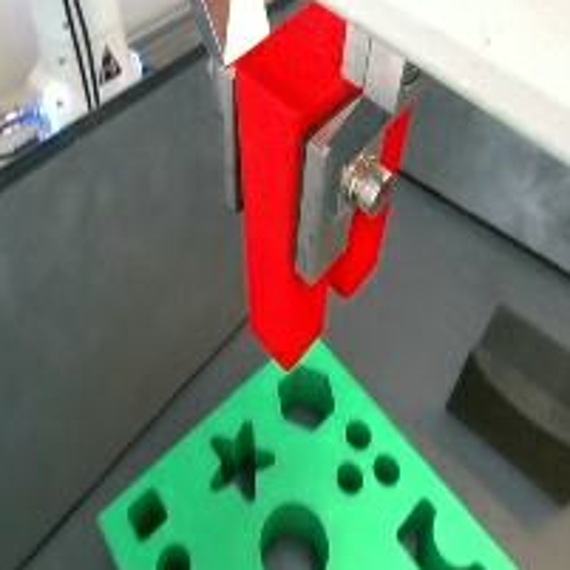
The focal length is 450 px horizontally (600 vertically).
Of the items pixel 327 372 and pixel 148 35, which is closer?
pixel 327 372

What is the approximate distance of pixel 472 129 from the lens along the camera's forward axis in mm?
615

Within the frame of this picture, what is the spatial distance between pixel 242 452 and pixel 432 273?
0.297 meters

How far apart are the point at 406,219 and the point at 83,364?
1.400 ft

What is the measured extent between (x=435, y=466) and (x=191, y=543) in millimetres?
236

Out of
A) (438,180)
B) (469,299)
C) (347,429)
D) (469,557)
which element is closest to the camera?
(469,557)

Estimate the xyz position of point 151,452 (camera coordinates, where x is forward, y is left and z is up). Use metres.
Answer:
(0.418, 0.129, -0.122)

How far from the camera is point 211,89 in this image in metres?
0.489

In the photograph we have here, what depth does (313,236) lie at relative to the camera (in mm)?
134

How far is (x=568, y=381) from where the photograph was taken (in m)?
0.457

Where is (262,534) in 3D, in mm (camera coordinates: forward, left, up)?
(344, 18, -148)

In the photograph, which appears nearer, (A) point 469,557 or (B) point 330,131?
(B) point 330,131

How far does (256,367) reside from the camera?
1.560 feet

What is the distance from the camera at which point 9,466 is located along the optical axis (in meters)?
0.353

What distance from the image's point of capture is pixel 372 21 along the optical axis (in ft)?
0.275

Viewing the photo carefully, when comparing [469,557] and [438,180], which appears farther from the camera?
[438,180]

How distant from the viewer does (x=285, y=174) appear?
128 mm

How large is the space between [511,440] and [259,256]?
35.7 cm

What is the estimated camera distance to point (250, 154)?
0.443ft

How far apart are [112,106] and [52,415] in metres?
0.233

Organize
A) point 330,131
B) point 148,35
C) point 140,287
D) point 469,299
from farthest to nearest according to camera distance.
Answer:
point 148,35, point 469,299, point 140,287, point 330,131

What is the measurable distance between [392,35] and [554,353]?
1.526ft

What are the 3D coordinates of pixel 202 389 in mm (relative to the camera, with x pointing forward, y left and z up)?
(457, 86, -82)
